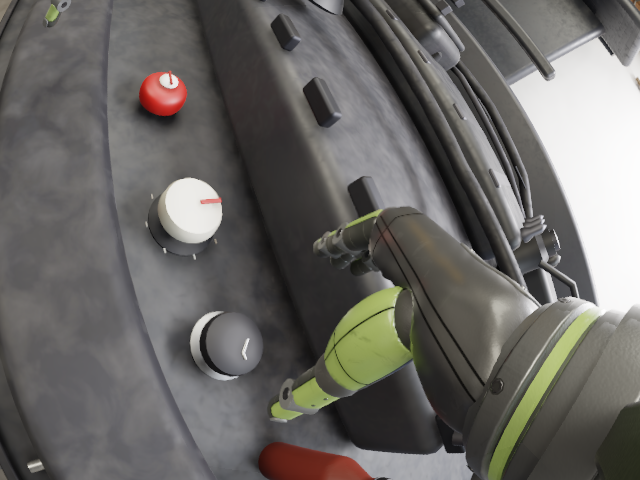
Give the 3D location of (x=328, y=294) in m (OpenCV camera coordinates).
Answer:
(0.014, 0.090, 0.490)

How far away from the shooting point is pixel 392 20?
80.9cm

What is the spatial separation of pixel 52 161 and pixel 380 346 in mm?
330

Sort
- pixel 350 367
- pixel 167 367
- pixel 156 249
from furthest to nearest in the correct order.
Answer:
pixel 156 249, pixel 167 367, pixel 350 367

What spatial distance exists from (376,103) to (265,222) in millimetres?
431

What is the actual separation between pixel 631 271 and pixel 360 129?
8.734ft

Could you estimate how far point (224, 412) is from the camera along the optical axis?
16.00 inches

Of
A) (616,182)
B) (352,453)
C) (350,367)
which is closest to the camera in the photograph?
(350,367)

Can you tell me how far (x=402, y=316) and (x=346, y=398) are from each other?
488 millimetres

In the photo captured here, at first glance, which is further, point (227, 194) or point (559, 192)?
point (559, 192)

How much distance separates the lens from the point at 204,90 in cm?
62.4

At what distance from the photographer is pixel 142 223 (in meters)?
0.431

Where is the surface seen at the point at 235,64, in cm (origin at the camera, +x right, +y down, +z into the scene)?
(-18.8, -39.1, 57.1)

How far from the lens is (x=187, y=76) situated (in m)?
0.600

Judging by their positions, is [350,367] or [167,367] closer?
[350,367]

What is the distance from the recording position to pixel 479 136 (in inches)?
32.08

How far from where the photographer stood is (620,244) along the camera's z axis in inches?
60.85

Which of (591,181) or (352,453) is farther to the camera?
(591,181)

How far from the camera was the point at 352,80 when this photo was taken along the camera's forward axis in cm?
67.1

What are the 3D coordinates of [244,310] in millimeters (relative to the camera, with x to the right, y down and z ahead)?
(-133, 124, 507)

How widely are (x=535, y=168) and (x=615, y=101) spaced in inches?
59.05

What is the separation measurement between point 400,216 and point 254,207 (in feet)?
1.689

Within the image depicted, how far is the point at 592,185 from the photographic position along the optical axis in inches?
65.57
